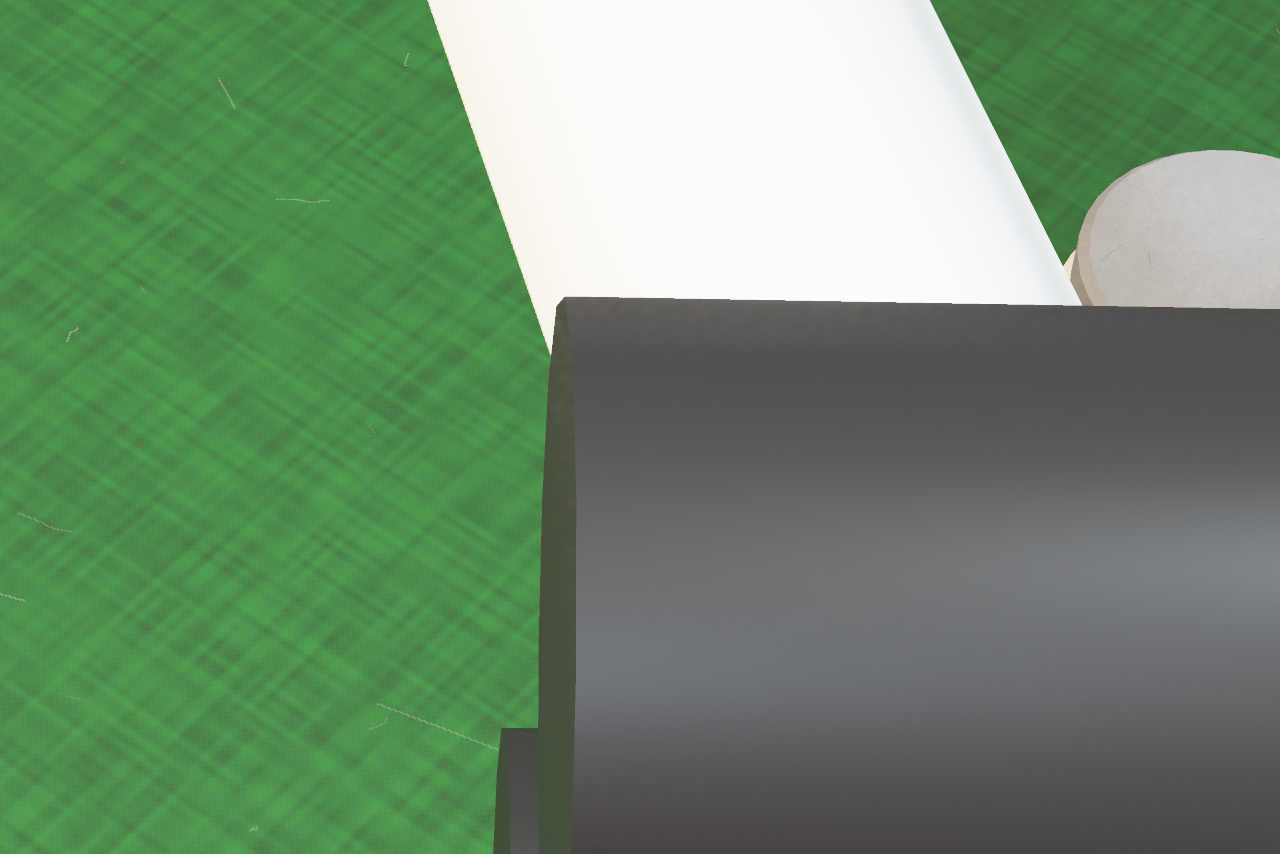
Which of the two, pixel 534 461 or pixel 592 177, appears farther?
pixel 534 461

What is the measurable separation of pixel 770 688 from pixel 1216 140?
57.0 cm

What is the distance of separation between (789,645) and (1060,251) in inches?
20.79

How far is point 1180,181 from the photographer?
749 mm

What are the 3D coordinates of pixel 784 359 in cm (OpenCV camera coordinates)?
(1.6, -0.7, 42.5)

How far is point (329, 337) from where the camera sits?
89.0 cm

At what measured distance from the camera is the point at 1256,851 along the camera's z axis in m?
0.414

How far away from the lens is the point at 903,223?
45.8 cm

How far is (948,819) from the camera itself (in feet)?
1.347

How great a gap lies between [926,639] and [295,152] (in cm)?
54.0

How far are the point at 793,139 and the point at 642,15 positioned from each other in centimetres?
3.4

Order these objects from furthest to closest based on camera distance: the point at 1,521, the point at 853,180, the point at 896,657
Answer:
the point at 1,521
the point at 853,180
the point at 896,657

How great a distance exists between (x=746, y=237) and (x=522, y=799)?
0.143 metres

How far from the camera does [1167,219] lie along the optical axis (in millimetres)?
742

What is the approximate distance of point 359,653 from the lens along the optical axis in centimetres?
83.1

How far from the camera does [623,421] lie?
41.6 centimetres

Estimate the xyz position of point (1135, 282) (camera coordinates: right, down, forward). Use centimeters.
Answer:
(9.5, -2.8, 73.1)

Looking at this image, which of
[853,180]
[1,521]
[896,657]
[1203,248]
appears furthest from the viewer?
[1,521]

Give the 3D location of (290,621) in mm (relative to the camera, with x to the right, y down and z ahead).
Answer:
(-76, 43, 835)

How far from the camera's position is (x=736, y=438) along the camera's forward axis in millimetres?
416

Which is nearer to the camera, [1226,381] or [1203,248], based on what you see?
[1226,381]

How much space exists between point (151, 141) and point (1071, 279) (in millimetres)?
277
